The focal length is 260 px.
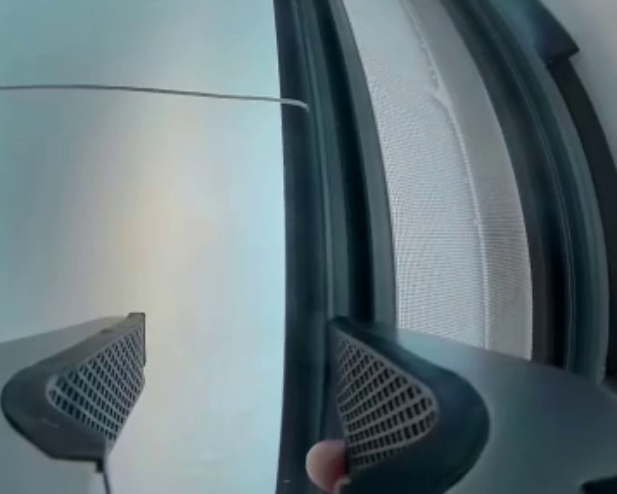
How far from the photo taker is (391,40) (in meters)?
0.26

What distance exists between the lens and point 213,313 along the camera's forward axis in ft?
0.52

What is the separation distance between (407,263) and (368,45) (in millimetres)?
231

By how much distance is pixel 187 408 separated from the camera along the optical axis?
147mm

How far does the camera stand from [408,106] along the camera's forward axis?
25.2cm

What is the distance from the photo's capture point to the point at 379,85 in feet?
0.79

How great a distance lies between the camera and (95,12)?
0.404ft

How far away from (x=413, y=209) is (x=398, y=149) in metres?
0.06

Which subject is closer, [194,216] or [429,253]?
[194,216]

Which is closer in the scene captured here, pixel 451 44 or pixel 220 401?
pixel 220 401

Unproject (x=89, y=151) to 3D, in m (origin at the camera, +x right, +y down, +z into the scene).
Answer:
(-0.147, -0.061, 0.127)

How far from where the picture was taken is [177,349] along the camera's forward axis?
0.15m

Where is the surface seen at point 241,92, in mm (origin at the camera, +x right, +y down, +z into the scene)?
(-48, -122, 178)

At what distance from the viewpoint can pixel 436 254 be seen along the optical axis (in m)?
0.24

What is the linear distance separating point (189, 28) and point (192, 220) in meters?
0.18

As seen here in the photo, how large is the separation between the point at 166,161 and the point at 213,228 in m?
0.06

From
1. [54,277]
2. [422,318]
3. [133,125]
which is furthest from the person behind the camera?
[422,318]

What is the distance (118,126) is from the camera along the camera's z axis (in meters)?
0.14

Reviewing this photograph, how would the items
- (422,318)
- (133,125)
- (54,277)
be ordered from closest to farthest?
1. (54,277)
2. (133,125)
3. (422,318)

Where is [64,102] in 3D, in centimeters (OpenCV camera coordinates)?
(-17.7, -10.3, 11.7)

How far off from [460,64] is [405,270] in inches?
9.47

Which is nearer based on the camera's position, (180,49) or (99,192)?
(99,192)

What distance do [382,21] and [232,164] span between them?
0.29 meters
